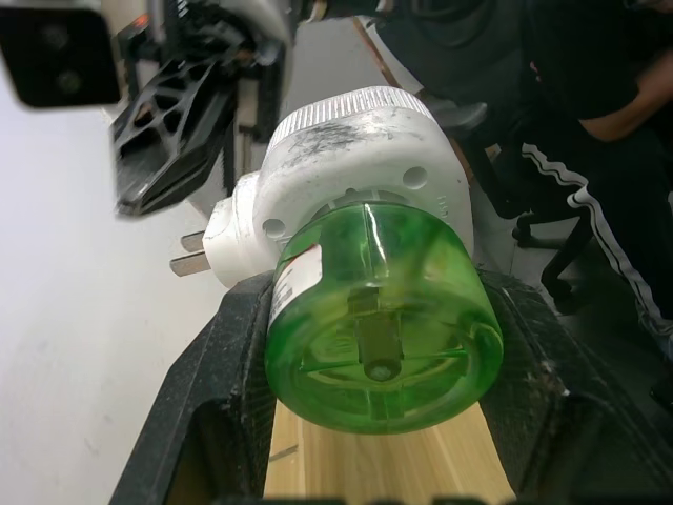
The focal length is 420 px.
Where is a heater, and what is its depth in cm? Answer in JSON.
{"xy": [358, 158], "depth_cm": 8.4}
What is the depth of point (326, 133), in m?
0.09
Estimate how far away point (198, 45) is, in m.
0.15
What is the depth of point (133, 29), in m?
0.15
